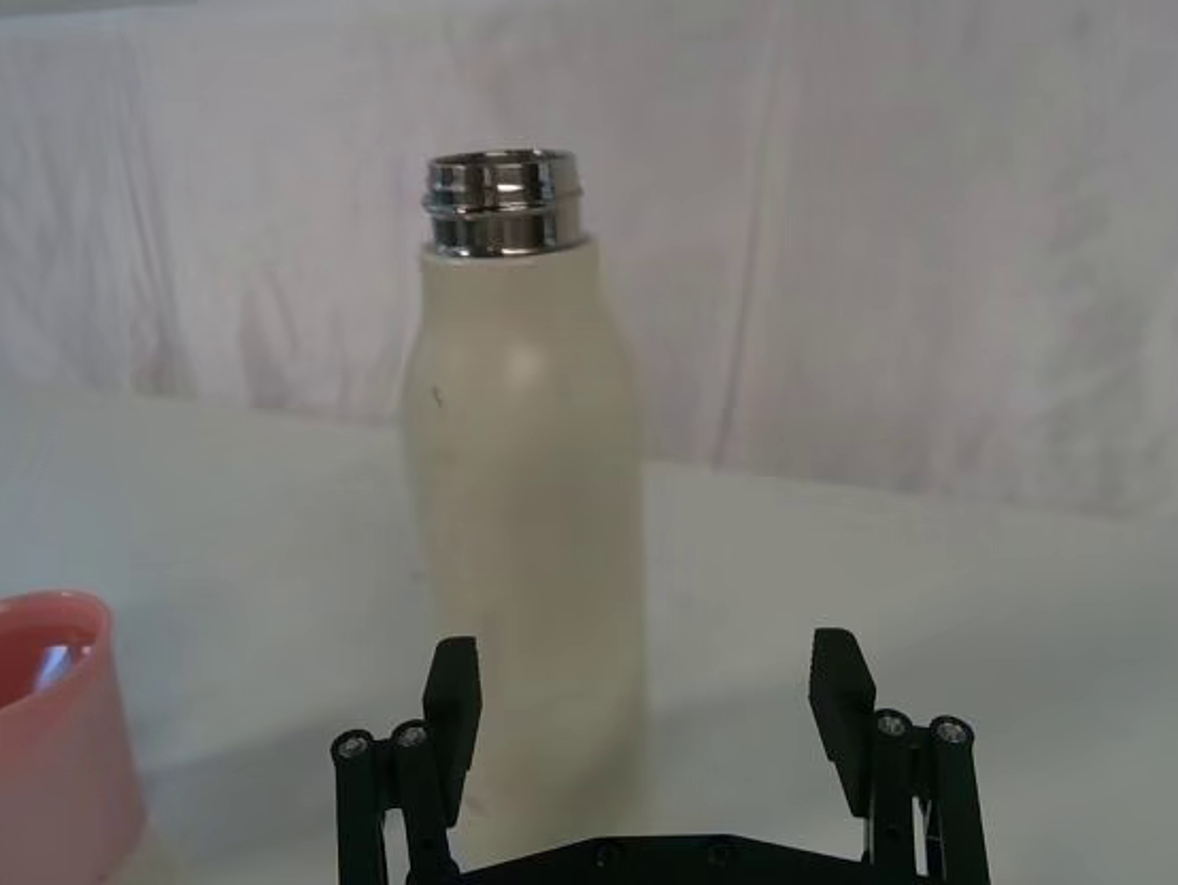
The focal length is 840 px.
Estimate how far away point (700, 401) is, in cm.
58.2
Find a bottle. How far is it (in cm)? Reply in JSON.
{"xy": [517, 386], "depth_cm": 20.5}
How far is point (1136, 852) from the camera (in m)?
0.268
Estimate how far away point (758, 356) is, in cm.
55.7
